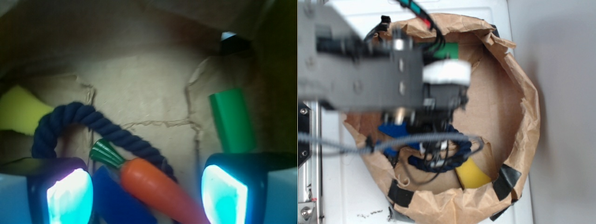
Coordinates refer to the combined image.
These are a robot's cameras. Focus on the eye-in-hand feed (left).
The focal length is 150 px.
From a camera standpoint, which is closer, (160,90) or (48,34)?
(48,34)

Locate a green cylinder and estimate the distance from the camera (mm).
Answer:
(232, 121), 144 mm

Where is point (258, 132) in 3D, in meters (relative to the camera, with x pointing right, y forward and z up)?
(0.115, 0.145, -0.018)

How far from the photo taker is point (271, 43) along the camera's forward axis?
0.095 meters

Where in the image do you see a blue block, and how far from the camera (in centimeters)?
(116, 201), 11.7 centimeters

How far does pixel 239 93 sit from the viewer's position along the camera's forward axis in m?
0.147

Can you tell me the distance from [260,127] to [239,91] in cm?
4.1

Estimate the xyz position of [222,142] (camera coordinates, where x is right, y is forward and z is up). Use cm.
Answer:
(8.1, 15.0, -2.8)

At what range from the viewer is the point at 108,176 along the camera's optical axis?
0.395 ft

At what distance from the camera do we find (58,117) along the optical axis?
113 millimetres

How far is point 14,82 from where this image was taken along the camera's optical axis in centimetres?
14.6

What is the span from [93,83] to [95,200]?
10.7 cm

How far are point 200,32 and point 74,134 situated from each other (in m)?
0.160

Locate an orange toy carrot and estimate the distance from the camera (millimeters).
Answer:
(158, 186), 119 millimeters

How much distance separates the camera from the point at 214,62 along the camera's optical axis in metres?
0.157

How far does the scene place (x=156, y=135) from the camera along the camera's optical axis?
155 millimetres

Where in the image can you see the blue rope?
(100, 125)

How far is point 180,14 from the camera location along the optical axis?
0.118 meters

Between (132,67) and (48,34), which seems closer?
(48,34)

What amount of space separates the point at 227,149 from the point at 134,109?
0.328 feet
